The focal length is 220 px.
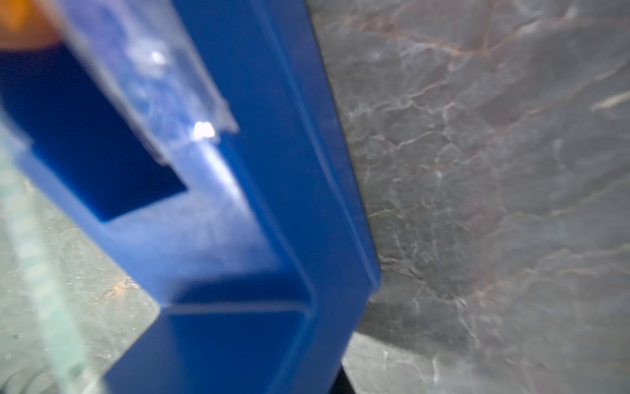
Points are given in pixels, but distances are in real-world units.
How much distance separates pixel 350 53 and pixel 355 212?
49 mm

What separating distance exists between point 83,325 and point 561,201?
32.0cm

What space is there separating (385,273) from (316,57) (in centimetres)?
7.5

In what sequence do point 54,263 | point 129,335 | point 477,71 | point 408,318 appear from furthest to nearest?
point 54,263 > point 129,335 > point 408,318 > point 477,71

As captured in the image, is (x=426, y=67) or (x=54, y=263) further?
(x=54, y=263)

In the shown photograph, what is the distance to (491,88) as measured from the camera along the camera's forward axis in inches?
2.37

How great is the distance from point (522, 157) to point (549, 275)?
0.03m

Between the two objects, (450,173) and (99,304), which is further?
(99,304)

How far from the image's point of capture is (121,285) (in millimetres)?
156

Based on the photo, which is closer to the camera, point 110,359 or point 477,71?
point 477,71

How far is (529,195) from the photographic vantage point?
0.06m

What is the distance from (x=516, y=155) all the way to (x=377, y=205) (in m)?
0.04

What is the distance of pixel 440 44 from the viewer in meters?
0.06

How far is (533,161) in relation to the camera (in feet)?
0.20

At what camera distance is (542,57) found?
55 millimetres

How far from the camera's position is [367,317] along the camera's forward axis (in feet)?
0.29

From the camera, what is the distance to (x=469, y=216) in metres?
0.07

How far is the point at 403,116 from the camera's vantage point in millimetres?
69

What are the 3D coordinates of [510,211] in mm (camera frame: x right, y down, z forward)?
(59, 6, 65)

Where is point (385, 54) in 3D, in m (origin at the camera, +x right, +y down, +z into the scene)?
(0.023, -0.039, 0.067)

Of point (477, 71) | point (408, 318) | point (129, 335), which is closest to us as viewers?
point (477, 71)

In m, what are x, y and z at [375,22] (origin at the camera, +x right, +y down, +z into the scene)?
(0.020, -0.047, 0.066)
